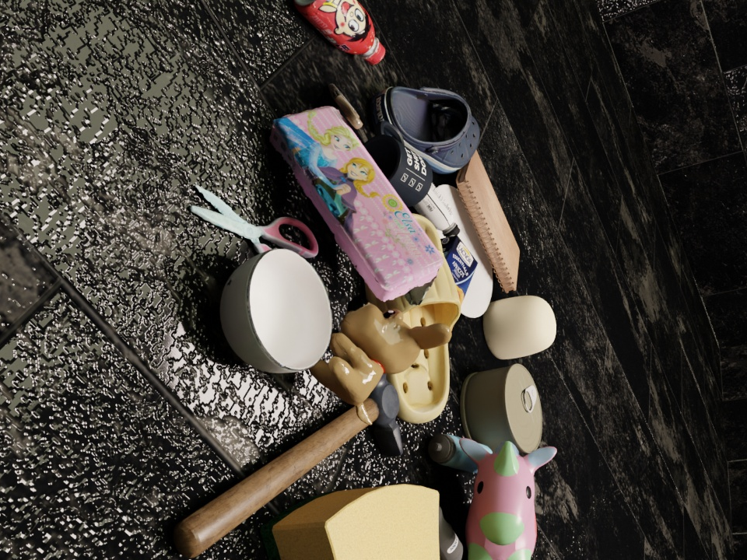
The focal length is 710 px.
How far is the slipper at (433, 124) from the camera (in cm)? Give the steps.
Edge pixels: (375, 129), (480, 129)
Physical span parallel to the image plane ≈ 15.4 cm
Span in pixels = 480 - 375 = 105 px
Depth = focal length * physical span / span in pixels = 710 * 15.4 / 105 = 104.1 cm
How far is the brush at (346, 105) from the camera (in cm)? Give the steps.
Edge pixels: (328, 84), (361, 129)
Physical span parallel to the image plane ≈ 6.4 cm
Span in pixels = sqrt((361 - 328)^2 + (129 - 84)^2) = 56 px
Depth = focal length * physical span / span in pixels = 710 * 6.4 / 56 = 81.1 cm
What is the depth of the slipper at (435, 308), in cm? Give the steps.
Edge pixels: (410, 213), (423, 423)
Physical span parallel to the image plane ≈ 25.3 cm
Span in pixels = sqrt((423 - 410)^2 + (423 - 213)^2) = 210 px
Depth = focal length * physical span / span in pixels = 710 * 25.3 / 210 = 85.5 cm
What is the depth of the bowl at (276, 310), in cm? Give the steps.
Edge pixels: (278, 248), (277, 373)
Physical span parallel to the image plane ≈ 11.6 cm
Span in pixels = sqrt((278 - 277)^2 + (373 - 248)^2) = 125 px
Depth = focal length * physical span / span in pixels = 710 * 11.6 / 125 = 65.9 cm
